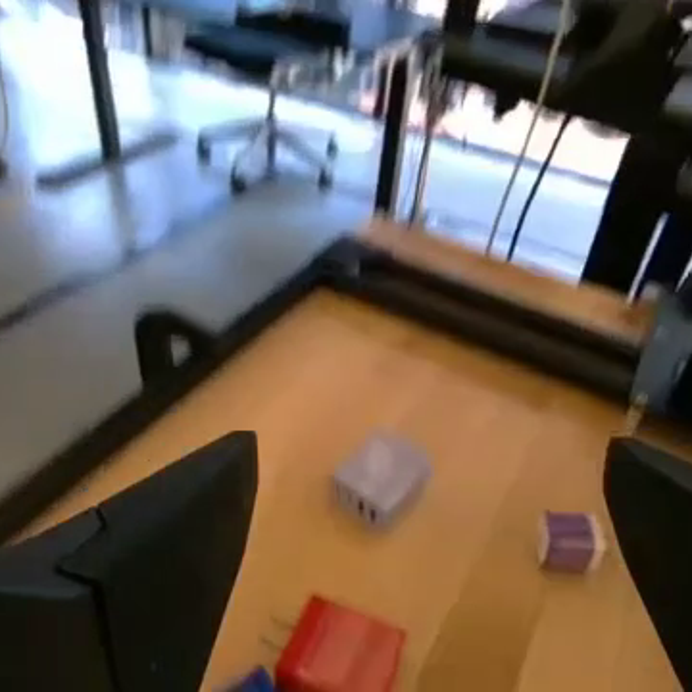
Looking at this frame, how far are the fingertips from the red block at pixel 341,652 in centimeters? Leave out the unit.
24.0

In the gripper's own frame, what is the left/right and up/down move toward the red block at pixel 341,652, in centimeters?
left by 2.6 / down by 19.1

